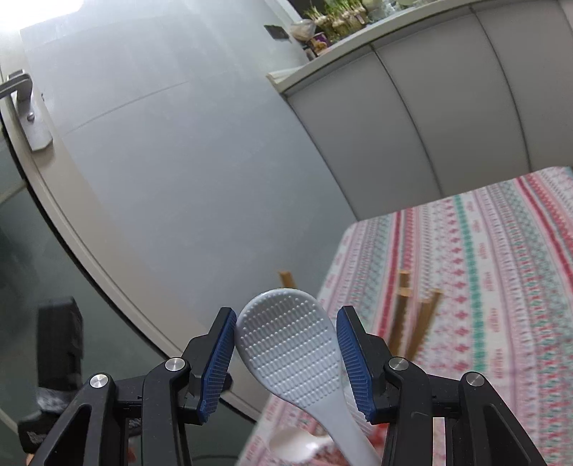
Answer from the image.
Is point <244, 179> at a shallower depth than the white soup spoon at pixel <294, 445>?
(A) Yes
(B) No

(B)

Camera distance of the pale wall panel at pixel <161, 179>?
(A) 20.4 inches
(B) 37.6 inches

(A)

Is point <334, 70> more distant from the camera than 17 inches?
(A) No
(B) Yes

(B)

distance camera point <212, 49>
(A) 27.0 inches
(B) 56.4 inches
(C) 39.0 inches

(A)

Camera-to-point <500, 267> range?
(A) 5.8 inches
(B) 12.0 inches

(B)

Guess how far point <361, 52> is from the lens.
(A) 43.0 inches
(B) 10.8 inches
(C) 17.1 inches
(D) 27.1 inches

(D)

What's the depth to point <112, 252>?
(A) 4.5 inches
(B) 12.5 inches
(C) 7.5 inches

(B)

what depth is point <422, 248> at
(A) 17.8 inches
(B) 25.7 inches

(A)

